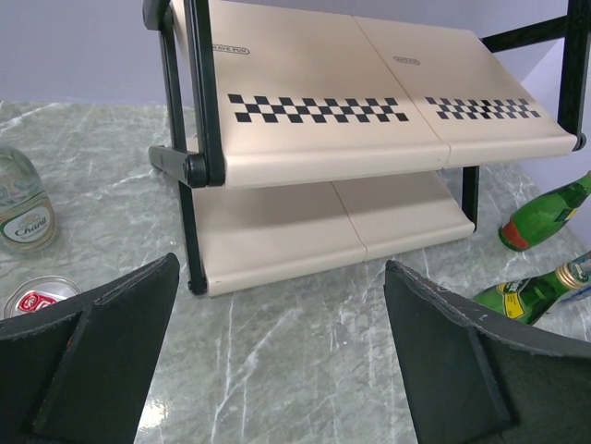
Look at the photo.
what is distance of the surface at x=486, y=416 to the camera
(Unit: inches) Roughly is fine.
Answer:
Around 3 in.
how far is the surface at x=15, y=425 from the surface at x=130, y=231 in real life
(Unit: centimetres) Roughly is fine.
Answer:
About 43 cm apart.
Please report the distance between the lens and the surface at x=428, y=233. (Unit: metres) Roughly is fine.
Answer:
Approximately 0.58 m.
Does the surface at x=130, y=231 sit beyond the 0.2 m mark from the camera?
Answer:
Yes
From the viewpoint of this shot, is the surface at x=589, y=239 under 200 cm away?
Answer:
Yes
